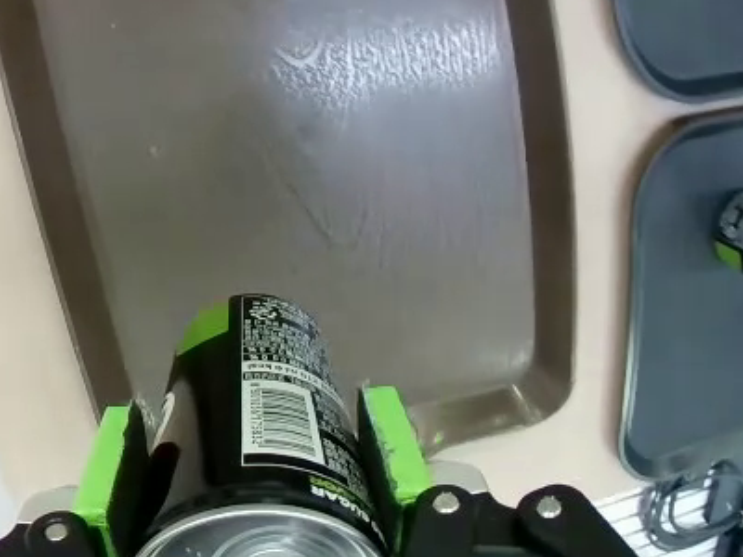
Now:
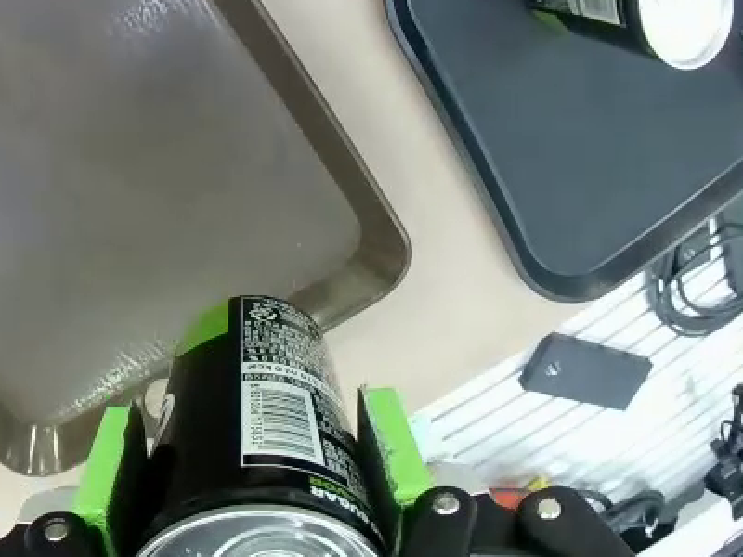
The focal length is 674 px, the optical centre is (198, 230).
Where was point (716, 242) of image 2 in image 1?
[711, 474]
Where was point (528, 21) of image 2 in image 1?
[709, 249]
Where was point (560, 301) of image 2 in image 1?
[629, 473]
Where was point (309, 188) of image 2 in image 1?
[511, 315]
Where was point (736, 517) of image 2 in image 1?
out of view
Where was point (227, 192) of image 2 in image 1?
[451, 292]
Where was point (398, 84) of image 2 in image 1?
[609, 258]
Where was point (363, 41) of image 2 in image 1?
[602, 214]
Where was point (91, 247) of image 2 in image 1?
[313, 292]
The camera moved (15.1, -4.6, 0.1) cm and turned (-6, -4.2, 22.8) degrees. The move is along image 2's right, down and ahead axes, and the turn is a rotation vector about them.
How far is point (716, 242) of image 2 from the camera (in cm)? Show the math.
Same point in image 1: (711, 474)
Lens distortion: too large to triangulate
Depth ≈ 52.0 cm
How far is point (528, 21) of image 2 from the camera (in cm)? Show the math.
Same point in image 1: (709, 249)
Lens distortion: too large to triangulate
Depth ≈ 31.4 cm
